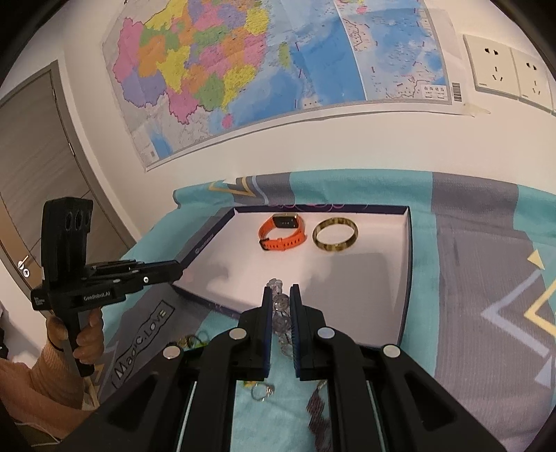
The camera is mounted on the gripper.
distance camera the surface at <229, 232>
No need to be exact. 36 centimeters
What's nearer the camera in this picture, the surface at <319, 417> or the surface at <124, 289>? The surface at <319, 417>
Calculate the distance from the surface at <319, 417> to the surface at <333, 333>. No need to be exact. 11 centimeters
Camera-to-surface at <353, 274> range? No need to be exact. 23 centimeters
